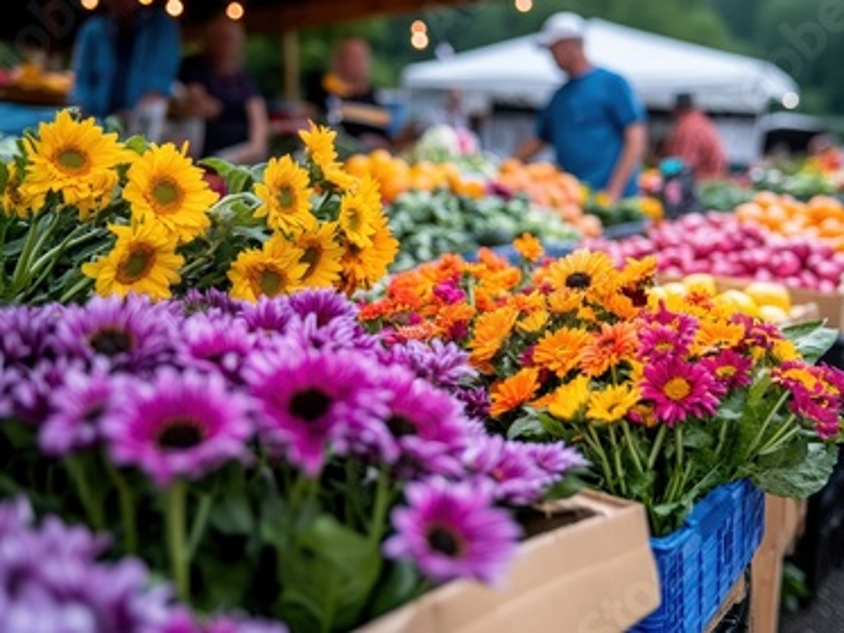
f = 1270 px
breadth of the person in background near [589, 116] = 0.52 metres
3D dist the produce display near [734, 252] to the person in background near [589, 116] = 1.59 metres
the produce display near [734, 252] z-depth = 3.46 metres
